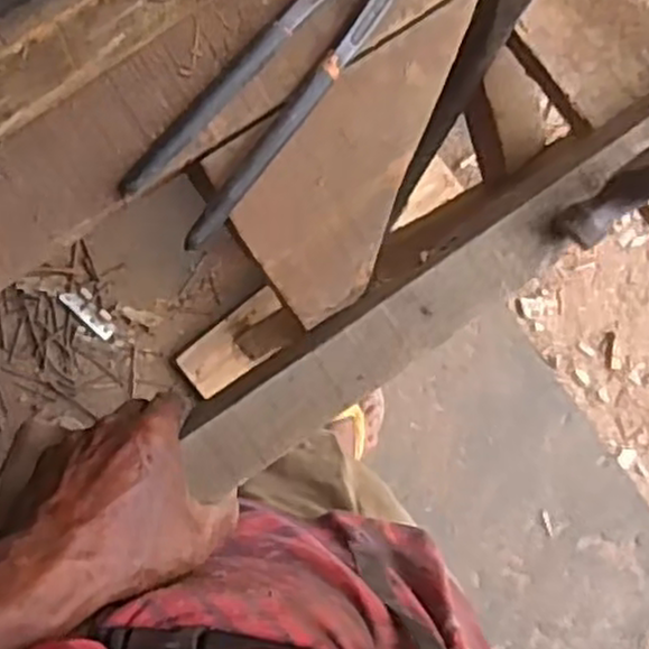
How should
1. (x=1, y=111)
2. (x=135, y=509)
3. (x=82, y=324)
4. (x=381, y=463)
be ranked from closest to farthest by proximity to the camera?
(x=1, y=111)
(x=135, y=509)
(x=82, y=324)
(x=381, y=463)

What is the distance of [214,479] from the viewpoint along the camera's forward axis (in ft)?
1.47

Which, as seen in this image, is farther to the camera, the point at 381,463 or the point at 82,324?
the point at 381,463

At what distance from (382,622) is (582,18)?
0.39m

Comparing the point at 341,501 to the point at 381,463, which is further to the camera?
the point at 381,463

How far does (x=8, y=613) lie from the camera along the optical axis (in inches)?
13.99

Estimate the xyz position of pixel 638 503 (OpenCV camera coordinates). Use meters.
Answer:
(0.507, 0.293, 1.445)

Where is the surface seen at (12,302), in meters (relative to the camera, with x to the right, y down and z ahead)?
(-0.481, -0.034, 1.196)

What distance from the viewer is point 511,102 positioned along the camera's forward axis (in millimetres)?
676

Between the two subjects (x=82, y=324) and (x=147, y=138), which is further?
(x=82, y=324)

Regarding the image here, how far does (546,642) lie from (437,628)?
1.03 meters

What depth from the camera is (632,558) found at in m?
1.44

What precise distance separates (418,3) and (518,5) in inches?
3.39

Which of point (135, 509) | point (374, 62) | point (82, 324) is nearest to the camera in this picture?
point (135, 509)

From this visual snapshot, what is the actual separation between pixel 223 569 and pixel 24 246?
202mm

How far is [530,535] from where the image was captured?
1405 mm

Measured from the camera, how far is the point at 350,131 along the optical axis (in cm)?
45.0

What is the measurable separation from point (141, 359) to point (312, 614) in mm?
887

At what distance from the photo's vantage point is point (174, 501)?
16.64 inches

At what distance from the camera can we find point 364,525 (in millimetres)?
602

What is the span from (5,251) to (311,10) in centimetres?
20.1

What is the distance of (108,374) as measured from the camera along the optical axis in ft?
4.04

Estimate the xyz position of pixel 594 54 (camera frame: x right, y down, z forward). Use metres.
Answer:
(0.171, -0.175, 0.547)
